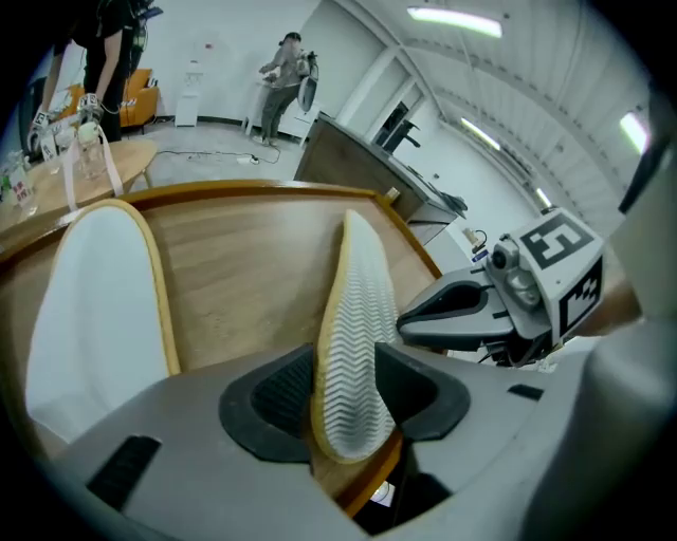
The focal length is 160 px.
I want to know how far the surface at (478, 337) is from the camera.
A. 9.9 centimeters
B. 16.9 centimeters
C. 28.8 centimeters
A
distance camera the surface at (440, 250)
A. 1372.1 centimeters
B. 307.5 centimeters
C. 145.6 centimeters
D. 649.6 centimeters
C
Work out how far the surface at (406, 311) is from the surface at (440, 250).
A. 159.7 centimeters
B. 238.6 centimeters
A
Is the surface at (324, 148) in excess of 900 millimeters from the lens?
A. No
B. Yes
A
